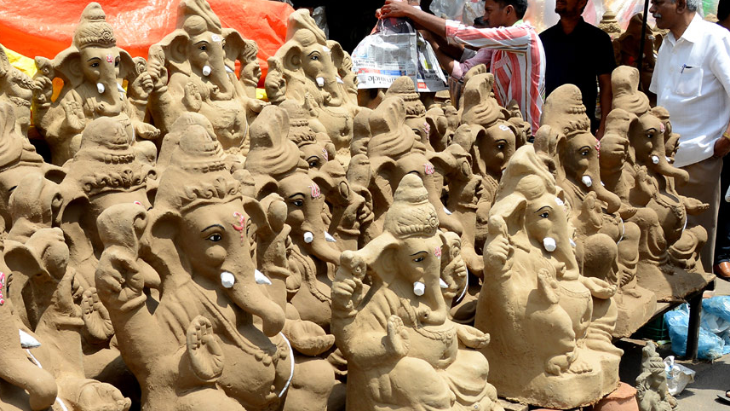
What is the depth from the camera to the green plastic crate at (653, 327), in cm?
612.1
